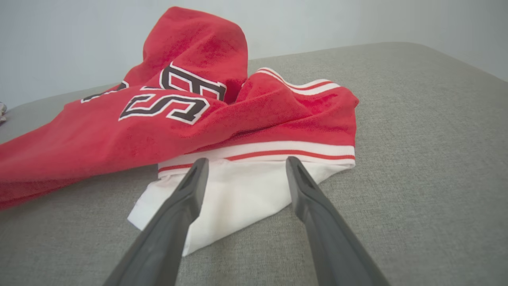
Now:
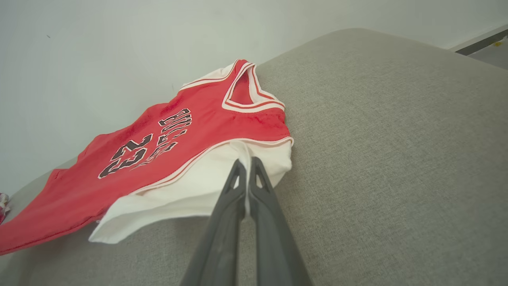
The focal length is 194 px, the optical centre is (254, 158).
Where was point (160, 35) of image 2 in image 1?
out of view
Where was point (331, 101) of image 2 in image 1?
[411, 102]
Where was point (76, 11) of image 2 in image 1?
out of view
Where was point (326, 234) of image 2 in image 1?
[410, 237]
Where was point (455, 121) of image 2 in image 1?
out of view
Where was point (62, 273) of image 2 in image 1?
[56, 201]
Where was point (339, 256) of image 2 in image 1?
[426, 265]
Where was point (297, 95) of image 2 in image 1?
[369, 85]
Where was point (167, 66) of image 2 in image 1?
hidden
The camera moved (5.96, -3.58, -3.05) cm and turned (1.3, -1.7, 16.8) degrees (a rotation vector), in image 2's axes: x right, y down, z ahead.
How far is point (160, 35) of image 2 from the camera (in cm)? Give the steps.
Same point in image 1: out of view, so can't triangulate
Depth ≈ 49.5 cm
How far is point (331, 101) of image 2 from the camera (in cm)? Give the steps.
Same point in image 1: (411, 102)
Lens distortion: small
Without the rotation = (411, 102) rotated by (-1.3, 1.7, -16.8) degrees = (396, 61)
Shift in x = 396 − 331 = 65 px
Pixels from centre = 396 − 254 = 142 px
Depth = (focal length × move right − pixels from centre × move ahead) ÷ shift = (194 × 5.96 − 142 × (-3.05)) ÷ 65 = (1156.24 − (-433.1)) ÷ 65 = 1589.34 ÷ 65 = 24.5 cm
